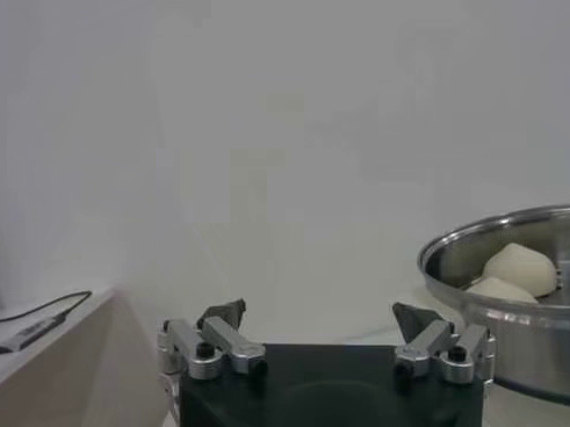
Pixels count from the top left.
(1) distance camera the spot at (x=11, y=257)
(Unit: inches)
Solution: 27.8
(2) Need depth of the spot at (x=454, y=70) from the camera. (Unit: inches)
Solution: 24.6
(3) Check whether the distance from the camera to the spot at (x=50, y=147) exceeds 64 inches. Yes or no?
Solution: no
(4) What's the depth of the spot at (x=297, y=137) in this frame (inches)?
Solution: 26.0
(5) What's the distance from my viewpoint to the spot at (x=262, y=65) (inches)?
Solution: 25.2
